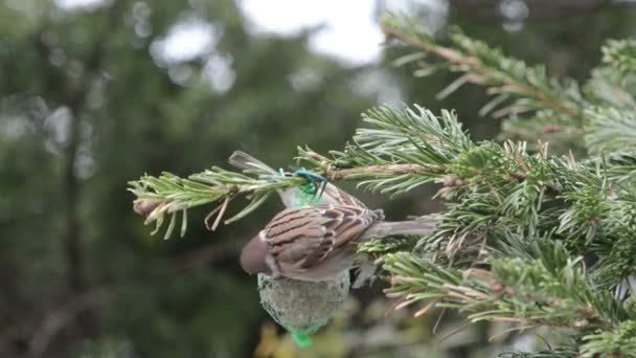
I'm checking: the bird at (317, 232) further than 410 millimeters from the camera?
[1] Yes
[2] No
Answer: 1
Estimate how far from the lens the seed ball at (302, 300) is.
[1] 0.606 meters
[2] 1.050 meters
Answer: 2
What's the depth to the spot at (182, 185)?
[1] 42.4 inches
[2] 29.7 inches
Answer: 2
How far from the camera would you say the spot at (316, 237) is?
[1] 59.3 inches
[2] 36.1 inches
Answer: 2
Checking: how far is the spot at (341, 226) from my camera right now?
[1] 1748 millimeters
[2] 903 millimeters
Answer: 2
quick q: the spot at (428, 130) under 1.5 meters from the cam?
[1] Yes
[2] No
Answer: 1
